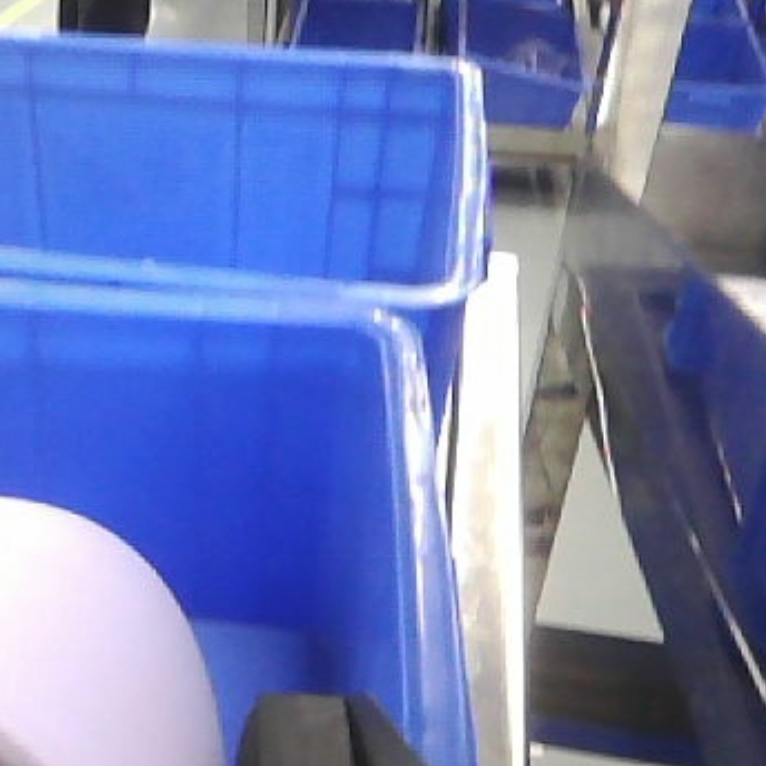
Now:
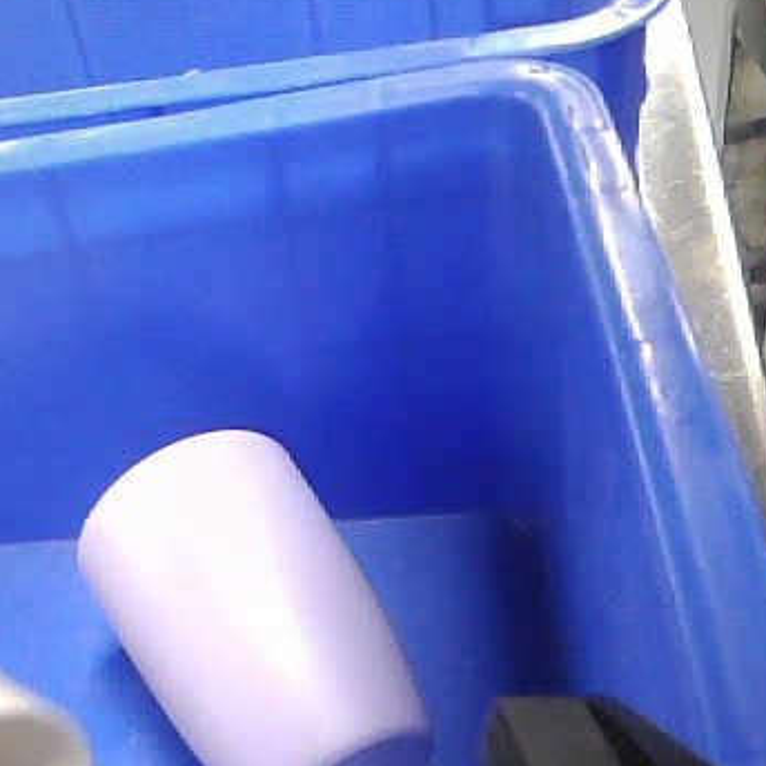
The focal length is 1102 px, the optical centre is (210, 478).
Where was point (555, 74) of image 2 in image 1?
[397, 323]
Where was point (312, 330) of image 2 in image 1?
[201, 464]
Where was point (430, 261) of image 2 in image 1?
[294, 430]
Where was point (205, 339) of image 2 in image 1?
[120, 455]
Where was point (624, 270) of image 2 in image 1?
[412, 457]
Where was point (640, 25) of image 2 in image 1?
[460, 301]
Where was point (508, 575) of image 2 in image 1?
[313, 678]
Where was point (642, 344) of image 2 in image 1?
[413, 503]
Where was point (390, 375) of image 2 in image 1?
[252, 508]
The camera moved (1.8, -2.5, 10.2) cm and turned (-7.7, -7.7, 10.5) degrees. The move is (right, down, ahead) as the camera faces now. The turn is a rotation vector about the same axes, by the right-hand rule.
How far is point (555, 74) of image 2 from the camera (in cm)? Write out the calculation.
Match in image 1: (397, 323)
Lens distortion: small
With the camera's turn undone = (397, 323) rotated by (7.7, 7.7, -10.5) degrees = (514, 113)
Shift in x = 514 - 555 = -41 px
Pixels from centre = 514 - 210 = 304 px
Depth = (focal length * move right - pixels from centre * move ahead) / shift = (1102 * 1.8 - 304 * 10.2) / (-41) = (1983.6 - 3100.8) / (-41) = -1117.2 / (-41) = 27.2 cm
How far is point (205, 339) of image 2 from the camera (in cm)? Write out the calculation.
Match in image 1: (120, 455)
Lens distortion: small
With the camera's turn undone = (120, 455) rotated by (7.7, 7.7, -10.5) degrees = (251, 310)
Shift in x = 251 - 205 = 46 px
Pixels from centre = 251 - 210 = 41 px
Depth = (focal length * move right - pixels from centre * move ahead) / shift = (1102 * 1.8 - 41 * 10.2) / 46 = (1983.6 - 418.2) / 46 = 1565.4 / 46 = 34.0 cm
